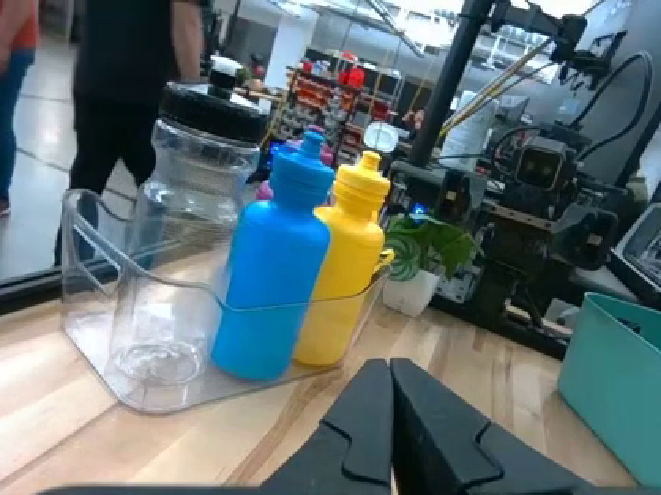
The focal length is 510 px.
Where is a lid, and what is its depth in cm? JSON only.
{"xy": [201, 111], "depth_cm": 30.2}
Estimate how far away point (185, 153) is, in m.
0.310
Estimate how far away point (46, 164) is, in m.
3.415
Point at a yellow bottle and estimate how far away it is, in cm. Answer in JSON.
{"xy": [347, 218], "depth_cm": 43.3}
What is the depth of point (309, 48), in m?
4.151
